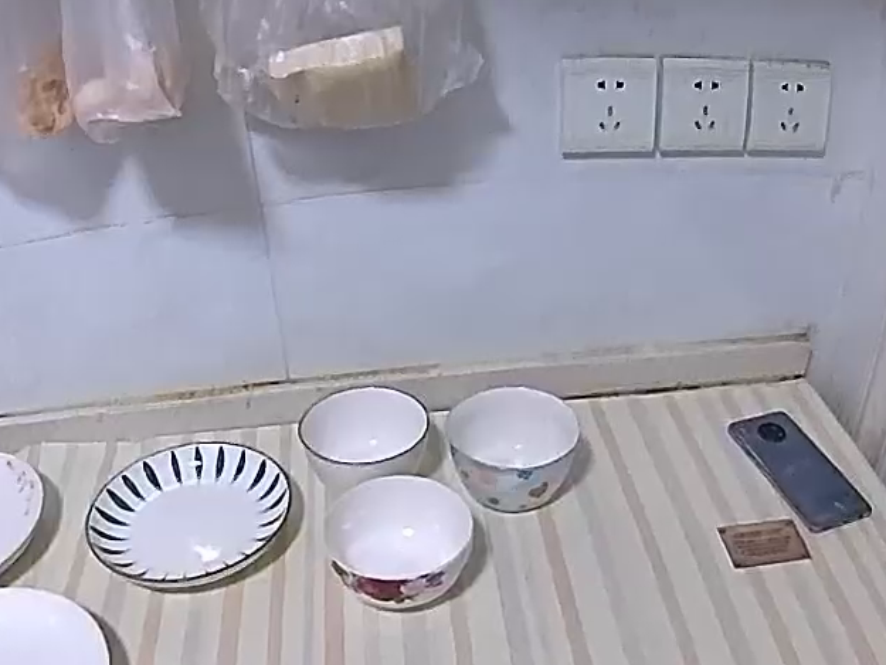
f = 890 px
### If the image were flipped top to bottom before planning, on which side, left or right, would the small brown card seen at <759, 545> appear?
right

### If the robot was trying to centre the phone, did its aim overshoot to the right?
no

